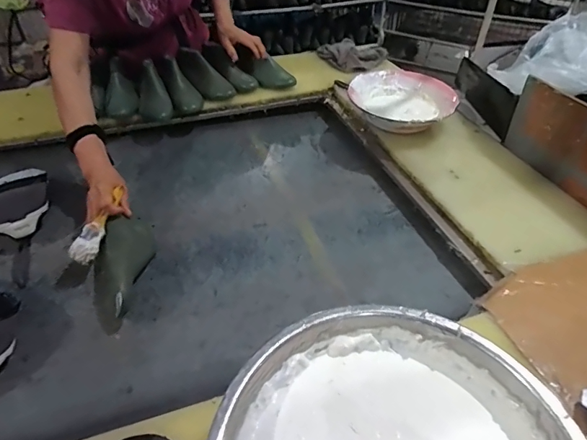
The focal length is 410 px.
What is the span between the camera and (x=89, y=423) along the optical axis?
1.756ft

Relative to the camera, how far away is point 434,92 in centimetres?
104.9

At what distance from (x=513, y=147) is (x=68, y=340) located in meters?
0.931

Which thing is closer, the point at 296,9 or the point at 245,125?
the point at 245,125

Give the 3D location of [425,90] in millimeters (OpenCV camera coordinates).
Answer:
(335, -330, 1053)

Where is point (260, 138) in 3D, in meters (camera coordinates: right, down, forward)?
(-0.084, -0.208, 1.060)

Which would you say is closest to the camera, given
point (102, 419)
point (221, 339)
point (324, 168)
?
point (102, 419)

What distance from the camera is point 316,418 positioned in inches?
17.24

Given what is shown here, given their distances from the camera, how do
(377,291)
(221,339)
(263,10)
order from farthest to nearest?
1. (263,10)
2. (377,291)
3. (221,339)

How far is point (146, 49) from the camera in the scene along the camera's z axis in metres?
1.077

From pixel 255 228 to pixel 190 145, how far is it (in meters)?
0.350

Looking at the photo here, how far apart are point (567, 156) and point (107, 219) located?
2.827 feet

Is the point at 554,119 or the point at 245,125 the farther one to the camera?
the point at 245,125

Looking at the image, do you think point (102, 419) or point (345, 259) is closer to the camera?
point (102, 419)

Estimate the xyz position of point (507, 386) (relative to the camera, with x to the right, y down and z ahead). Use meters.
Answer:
(0.226, 0.177, 0.438)

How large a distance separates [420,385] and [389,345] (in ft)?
0.181

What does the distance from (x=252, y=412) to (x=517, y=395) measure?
276 mm

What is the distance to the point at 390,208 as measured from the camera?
87.4 cm

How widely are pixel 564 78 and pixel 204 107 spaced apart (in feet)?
2.600

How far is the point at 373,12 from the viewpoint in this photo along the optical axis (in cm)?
196.1

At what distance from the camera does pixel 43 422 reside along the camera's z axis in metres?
0.531

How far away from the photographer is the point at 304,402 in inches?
17.63

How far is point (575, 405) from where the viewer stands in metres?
0.497
